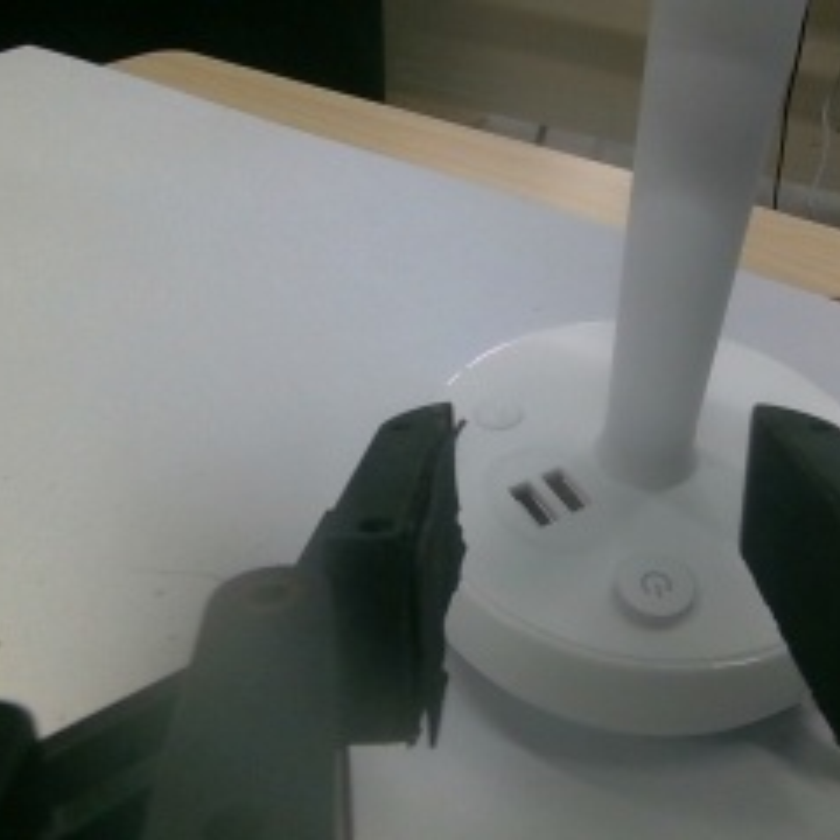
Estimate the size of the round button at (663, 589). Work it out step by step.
Real size ≈ 1.5 cm
Endpoints: (617, 589), (694, 589)
Size in the image = 694 − 617 = 77 px
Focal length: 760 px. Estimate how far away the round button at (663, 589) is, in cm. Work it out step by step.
Depth = focal length × real size / size in the image = 760 × 1.5 / 77 = 14.8 cm
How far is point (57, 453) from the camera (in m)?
0.218
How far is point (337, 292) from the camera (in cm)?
28.5
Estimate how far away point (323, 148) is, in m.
0.383
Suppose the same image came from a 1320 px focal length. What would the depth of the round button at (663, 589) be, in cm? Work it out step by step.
Depth = focal length × real size / size in the image = 1320 × 1.5 / 77 = 25.7 cm
